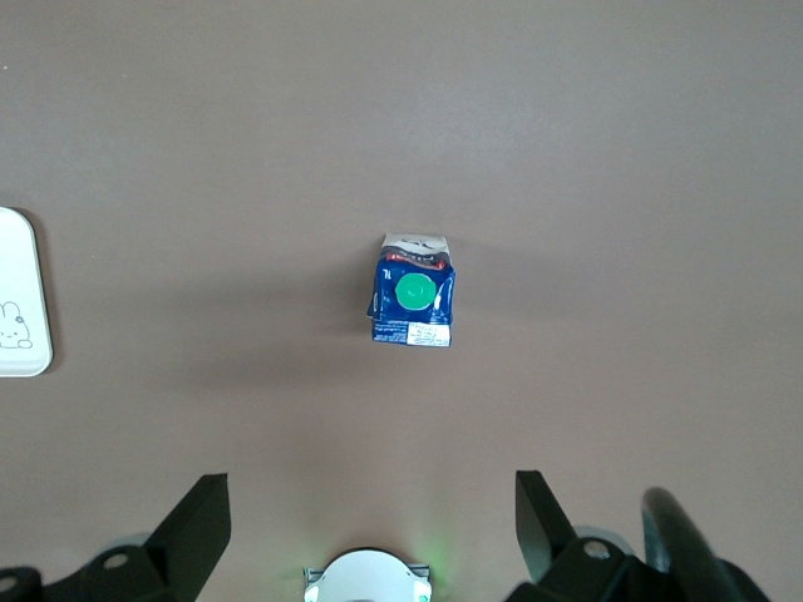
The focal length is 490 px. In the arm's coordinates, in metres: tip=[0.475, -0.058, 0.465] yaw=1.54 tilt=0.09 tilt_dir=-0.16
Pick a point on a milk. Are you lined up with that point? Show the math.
Milk: at (414, 305)
Spot straight below the gripper: (392, 307)
Offset right in the picture ≈ 0.019 m
Offset up in the picture ≈ 0.003 m
Picture right, in the arm's axes = (cos(yaw), sin(yaw)) = (cos(1.54), sin(1.54)) = (0.031, 1.000)
Picture up, in the arm's axes = (-sin(yaw), cos(yaw)) = (-1.000, 0.031)
Move = offset right · picture right + offset up · picture up = 0.019 · (0.031, 1.000) + 0.003 · (-1.000, 0.031) = (-0.002, 0.019) m
Goal = tip + move = (0.475, -0.058) + (-0.002, 0.019) = (0.473, -0.039) m
Distance to move = √((-0.002)² + 0.019²) = 0.019 m
Lined up (within 0.02 m)? 0.019 < 0.02, so yes
